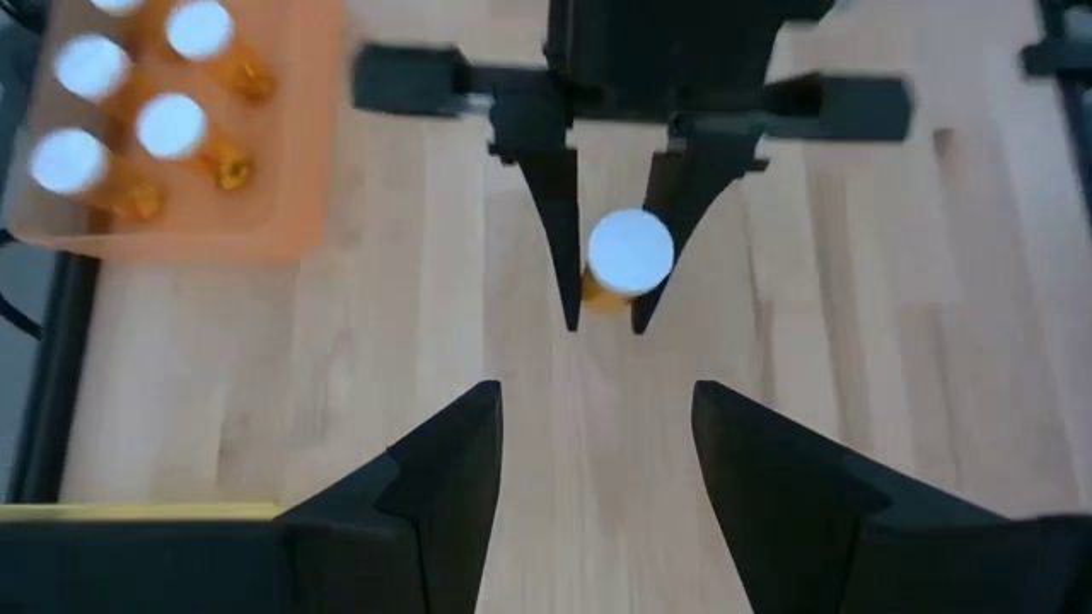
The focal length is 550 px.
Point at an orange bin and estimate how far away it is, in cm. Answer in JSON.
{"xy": [294, 125], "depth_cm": 37.2}
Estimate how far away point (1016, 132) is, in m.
0.395
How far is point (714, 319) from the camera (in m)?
0.379
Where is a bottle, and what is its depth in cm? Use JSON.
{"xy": [74, 167], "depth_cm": 36.4}
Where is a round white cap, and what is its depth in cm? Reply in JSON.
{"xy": [632, 249], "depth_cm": 16.9}
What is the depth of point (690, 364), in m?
0.373
